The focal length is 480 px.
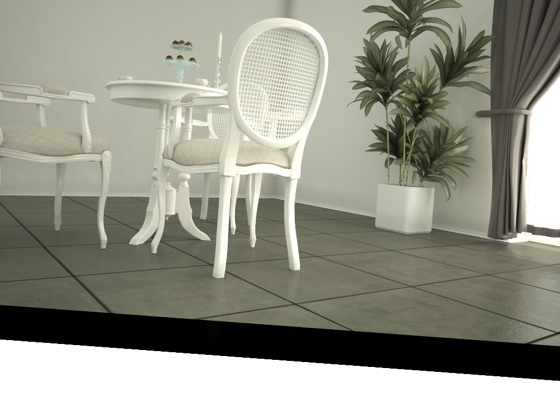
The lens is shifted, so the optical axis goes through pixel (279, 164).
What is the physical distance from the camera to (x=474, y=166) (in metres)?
3.82

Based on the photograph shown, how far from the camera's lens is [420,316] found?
1622 mm

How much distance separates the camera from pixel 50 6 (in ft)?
14.5

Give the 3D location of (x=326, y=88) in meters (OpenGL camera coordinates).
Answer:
(0.51, 0.84, -5.31)

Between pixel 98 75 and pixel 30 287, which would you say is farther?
pixel 98 75

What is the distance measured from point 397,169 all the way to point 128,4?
3100 mm

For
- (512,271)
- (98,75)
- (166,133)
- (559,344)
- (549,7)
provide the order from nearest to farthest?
(559,344)
(512,271)
(166,133)
(549,7)
(98,75)

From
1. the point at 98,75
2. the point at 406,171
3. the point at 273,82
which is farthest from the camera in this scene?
the point at 98,75

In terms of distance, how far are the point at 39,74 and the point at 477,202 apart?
395 centimetres

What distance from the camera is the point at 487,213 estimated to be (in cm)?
372

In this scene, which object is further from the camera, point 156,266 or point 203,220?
point 203,220

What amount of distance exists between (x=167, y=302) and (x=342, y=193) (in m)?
3.60

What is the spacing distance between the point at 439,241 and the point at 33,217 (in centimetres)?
273

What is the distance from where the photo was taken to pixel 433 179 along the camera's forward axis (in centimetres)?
383

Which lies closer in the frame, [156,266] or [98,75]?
[156,266]

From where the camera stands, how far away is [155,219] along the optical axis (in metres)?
2.61

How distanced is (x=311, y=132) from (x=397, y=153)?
165cm

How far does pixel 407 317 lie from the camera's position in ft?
5.27

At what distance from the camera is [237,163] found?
79.1 inches

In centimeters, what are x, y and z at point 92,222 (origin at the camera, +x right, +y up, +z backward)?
(-121, -37, -312)

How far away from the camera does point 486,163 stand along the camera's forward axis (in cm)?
375

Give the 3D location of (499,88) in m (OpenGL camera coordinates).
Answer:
(1.60, 0.55, -3.51)

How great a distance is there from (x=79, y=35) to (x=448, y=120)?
11.3 feet
